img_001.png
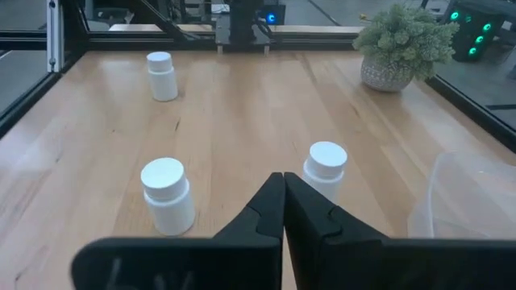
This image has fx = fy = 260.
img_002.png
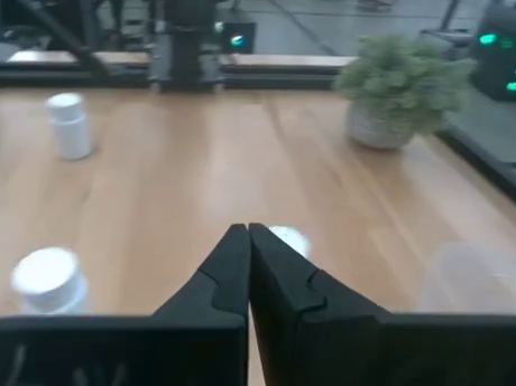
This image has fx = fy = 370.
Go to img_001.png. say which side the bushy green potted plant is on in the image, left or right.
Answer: Right.
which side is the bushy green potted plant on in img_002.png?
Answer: Right.
